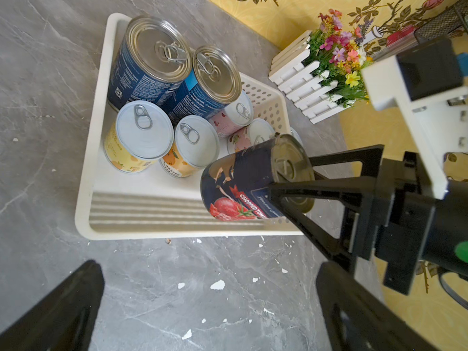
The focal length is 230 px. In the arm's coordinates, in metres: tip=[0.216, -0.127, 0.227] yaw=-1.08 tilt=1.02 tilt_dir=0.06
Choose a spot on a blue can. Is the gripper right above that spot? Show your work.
Blue can: at (151, 69)
Where the gripper would land: (97, 260)
Error right in the picture ≈ 0.004 m
Error up in the picture ≈ 0.187 m
Picture right, in the arm's axes = (cos(yaw), sin(yaw)) = (cos(-1.08), sin(-1.08)) = (0.471, -0.882)
Picture up, in the arm's axes = (-sin(yaw), cos(yaw)) = (0.882, 0.471)
Move = error right × picture right + error up × picture up = 0.004 × (0.471, -0.882) + 0.187 × (0.882, 0.471) = (0.167, 0.085) m
Target = tip + move = (0.216, -0.127) + (0.167, 0.085) = (0.383, -0.042) m
Length of the move = √(0.167² + 0.085²) = 0.187 m
Lined up (within 0.02 m)? 0.187 ≥ 0.02, so no
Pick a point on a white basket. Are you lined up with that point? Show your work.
White basket: at (147, 204)
Where the gripper would land: (97, 260)
Error right in the picture ≈ 0.053 m
Error up in the picture ≈ 0.066 m
Picture right, in the arm's axes = (cos(yaw), sin(yaw)) = (cos(-1.08), sin(-1.08)) = (0.471, -0.882)
Picture up, in the arm's axes = (-sin(yaw), cos(yaw)) = (0.882, 0.471)
Move = error right × picture right + error up × picture up = 0.053 × (0.471, -0.882) + 0.066 × (0.882, 0.471) = (0.083, -0.016) m
Target = tip + move = (0.216, -0.127) + (0.083, -0.016) = (0.299, -0.143) m
Length of the move = √(0.083² + (-0.016)²) = 0.085 m
Lined up (within 0.02 m)? 0.085 ≥ 0.02, so no
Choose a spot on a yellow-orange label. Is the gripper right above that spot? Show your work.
Yellow-orange label: at (131, 165)
Where the gripper would land: (97, 260)
Error right in the picture ≈ 0.014 m
Error up in the picture ≈ 0.103 m
Picture right, in the arm's axes = (cos(yaw), sin(yaw)) = (cos(-1.08), sin(-1.08)) = (0.471, -0.882)
Picture up, in the arm's axes = (-sin(yaw), cos(yaw)) = (0.882, 0.471)
Move = error right × picture right + error up × picture up = 0.014 × (0.471, -0.882) + 0.103 × (0.882, 0.471) = (0.097, 0.036) m
Target = tip + move = (0.216, -0.127) + (0.097, 0.036) = (0.313, -0.091) m
Length of the move = √(0.097² + 0.036²) = 0.103 m
Lined up (within 0.02 m)? 0.103 ≥ 0.02, so no
